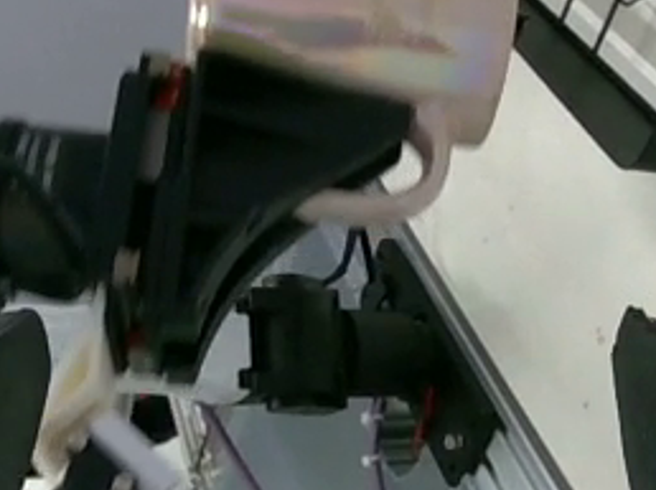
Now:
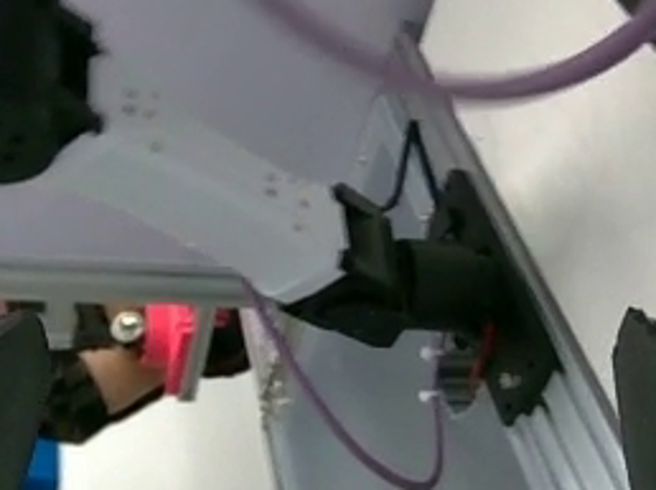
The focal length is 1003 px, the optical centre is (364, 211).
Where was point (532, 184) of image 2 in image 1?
[467, 261]
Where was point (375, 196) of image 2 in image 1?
[316, 273]
